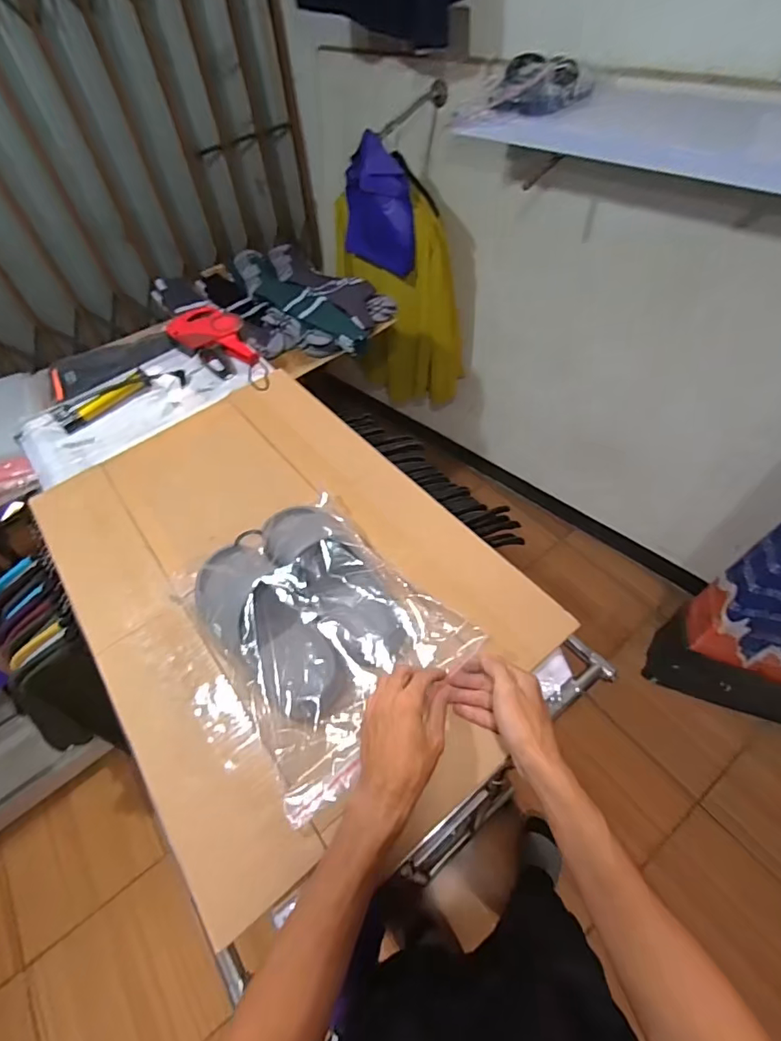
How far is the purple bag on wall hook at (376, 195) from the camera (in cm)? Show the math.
Edges: (379, 134), (379, 269)
Real span parallel to the image plane ≈ 39.7 cm
Span in pixels = 269 - 134 = 135 px
Focal length ≈ 490 px
Depth = focal length * real span / span in pixels = 490 * 39.7 / 135 = 144.1 cm
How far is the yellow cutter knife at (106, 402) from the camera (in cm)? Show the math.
Edges: (62, 427), (149, 376)
Real span parallel to the image plane ≈ 20.0 cm
Span in pixels = sqrt((149 - 62)^2 + (427 - 376)^2) = 101 px
Depth = focal length * real span / span in pixels = 490 * 20.0 / 101 = 97.0 cm
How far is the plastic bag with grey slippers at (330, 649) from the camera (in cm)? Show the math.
Edges: (479, 629), (294, 827)
Real span parallel to the image plane ≈ 33.3 cm
Span in pixels = sqrt((479 - 294)^2 + (827 - 629)^2) = 271 px
Depth = focal length * real span / span in pixels = 490 * 33.3 / 271 = 60.2 cm
